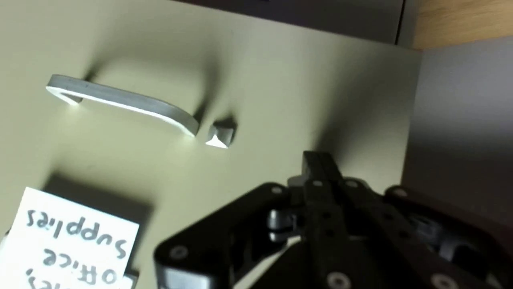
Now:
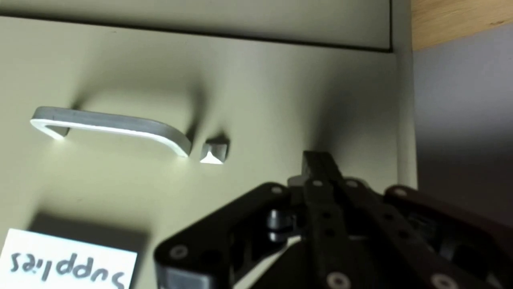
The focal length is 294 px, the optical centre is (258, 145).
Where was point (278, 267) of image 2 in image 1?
on the gripper
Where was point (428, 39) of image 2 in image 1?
[453, 36]
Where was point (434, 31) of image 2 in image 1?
[460, 29]
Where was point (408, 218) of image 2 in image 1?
on the gripper
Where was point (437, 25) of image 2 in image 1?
[463, 24]
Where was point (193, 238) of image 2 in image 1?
on the gripper
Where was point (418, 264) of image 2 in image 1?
on the gripper
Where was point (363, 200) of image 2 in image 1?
on the gripper
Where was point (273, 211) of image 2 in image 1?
on the gripper
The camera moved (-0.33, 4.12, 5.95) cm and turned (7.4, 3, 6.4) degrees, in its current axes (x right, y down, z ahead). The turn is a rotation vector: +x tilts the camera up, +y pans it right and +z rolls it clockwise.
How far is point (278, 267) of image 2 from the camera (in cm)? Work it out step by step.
Match in image 1: it moves with the camera, so can't triangulate
Depth ≈ 8.4 cm
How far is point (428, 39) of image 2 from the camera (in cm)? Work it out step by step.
Match in image 1: (453, 36)
Lens distortion: small
With the camera's turn undone = (453, 36) rotated by (-7.4, -3, -6.4) degrees = (414, 62)
Shift in y = 62 - 39 = 23 px
Pixels from centre = 62 - 145 = -83 px
Depth = (focal length * move down - pixels from centre * move ahead) / shift = (294 * 4.12 - (-83) * 5.95) / 23 = (1211.28 - (-493.85)) / 23 = 1705.13 / 23 = 74.1 cm
